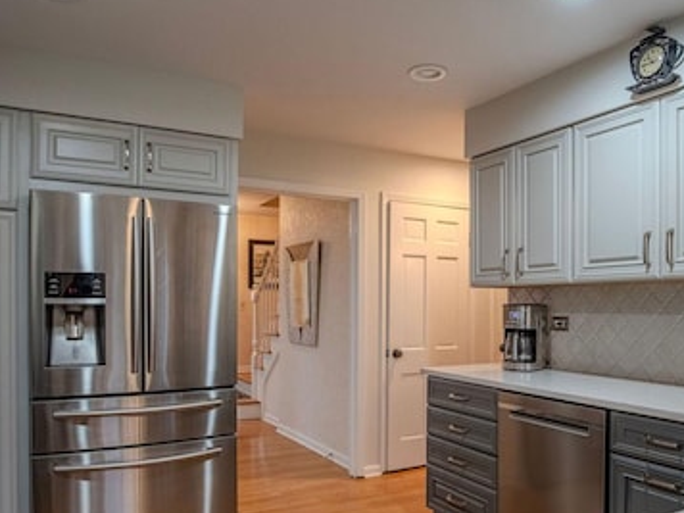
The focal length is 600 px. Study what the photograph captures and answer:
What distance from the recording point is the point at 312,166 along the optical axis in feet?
14.0

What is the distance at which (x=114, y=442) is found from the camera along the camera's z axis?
2738 millimetres

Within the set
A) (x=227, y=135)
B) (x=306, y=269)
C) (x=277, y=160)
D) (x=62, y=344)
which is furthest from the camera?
(x=306, y=269)

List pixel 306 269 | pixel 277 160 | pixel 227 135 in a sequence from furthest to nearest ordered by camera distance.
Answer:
pixel 306 269 > pixel 277 160 > pixel 227 135

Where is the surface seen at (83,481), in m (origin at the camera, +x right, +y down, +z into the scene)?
(-1.16, 1.02, 2.69)

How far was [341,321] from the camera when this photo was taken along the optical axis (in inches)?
187

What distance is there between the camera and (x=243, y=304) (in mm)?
8099

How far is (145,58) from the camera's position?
301 centimetres

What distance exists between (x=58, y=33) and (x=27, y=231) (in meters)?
0.88

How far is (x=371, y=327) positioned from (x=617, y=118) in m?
2.24

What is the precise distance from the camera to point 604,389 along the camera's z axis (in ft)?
8.31

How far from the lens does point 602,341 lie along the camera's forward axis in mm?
3072

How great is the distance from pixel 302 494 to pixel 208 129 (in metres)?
2.38

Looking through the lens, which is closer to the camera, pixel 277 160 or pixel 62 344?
pixel 62 344

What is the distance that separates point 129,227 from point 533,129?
208 centimetres

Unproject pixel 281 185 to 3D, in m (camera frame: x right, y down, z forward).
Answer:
(-0.40, -0.47, 4.13)

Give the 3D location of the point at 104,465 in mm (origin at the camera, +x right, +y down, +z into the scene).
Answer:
(-1075, 957, 2708)

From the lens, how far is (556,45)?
278 centimetres

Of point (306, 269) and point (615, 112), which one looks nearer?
point (615, 112)

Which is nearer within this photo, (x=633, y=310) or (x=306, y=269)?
(x=633, y=310)

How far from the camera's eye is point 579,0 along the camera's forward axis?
238 centimetres

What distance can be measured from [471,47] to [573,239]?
40.6 inches

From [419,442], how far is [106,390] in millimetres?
2568
